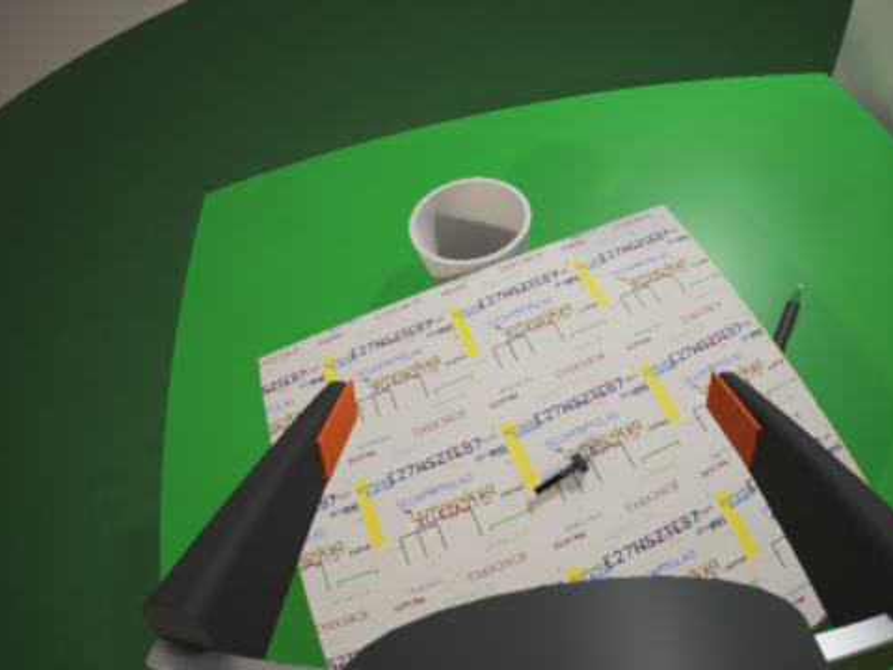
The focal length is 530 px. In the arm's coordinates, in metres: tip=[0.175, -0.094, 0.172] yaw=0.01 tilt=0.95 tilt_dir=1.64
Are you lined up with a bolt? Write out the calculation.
Bolt: pixel (564, 473)
Spot straight below the gripper: (543, 480)
Offset right in the image ~ 0.009 m
Offset up in the image ~ 0.001 m
Image right, in the arm's axes = (cos(yaw), sin(yaw)) = (cos(0.01), sin(0.01)) = (1.000, 0.010)
Image up, in the arm's axes = (-sin(yaw), cos(yaw)) = (-0.010, 1.000)
Move = offset right * image right + offset up * image up = 0.009 * (1.000, 0.010) + 0.001 * (-0.010, 1.000) = (0.009, 0.001) m
Goal = tip + move = (0.175, -0.094) + (0.009, 0.001) = (0.184, -0.093) m
Distance to move = sqrt(0.009**2 + 0.001**2) = 0.009 m
Lined up (within 0.02 m)? 0.009 < 0.02, so yes
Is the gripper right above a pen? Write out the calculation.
Pen: pixel (787, 321)
Spot straight below the gripper: (543, 480)
Offset right in the image ~ 0.178 m
Offset up in the image ~ 0.116 m
Image right, in the arm's axes = (cos(yaw), sin(yaw)) = (cos(0.01), sin(0.01)) = (1.000, 0.010)
Image up, in the arm's axes = (-sin(yaw), cos(yaw)) = (-0.010, 1.000)
Move = offset right * image right + offset up * image up = 0.178 * (1.000, 0.010) + 0.116 * (-0.010, 1.000) = (0.177, 0.118) m
Goal = tip + move = (0.175, -0.094) + (0.177, 0.118) = (0.352, 0.024) m
Distance to move = sqrt(0.177**2 + 0.118**2) = 0.213 m
Lined up (within 0.02 m)? 0.213 >= 0.02, so no
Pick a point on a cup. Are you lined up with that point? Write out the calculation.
Cup: pixel (469, 227)
Spot straight below the gripper: (543, 480)
Offset right in the image ~ -0.040 m
Offset up in the image ~ 0.188 m
Image right, in the arm's axes = (cos(yaw), sin(yaw)) = (cos(0.01), sin(0.01)) = (1.000, 0.010)
Image up, in the arm's axes = (-sin(yaw), cos(yaw)) = (-0.010, 1.000)
Move = offset right * image right + offset up * image up = -0.040 * (1.000, 0.010) + 0.188 * (-0.010, 1.000) = (-0.042, 0.188) m
Goal = tip + move = (0.175, -0.094) + (-0.042, 0.188) = (0.133, 0.094) m
Distance to move = sqrt((-0.042)**2 + 0.188**2) = 0.193 m
Lined up (within 0.02 m)? 0.193 >= 0.02, so no
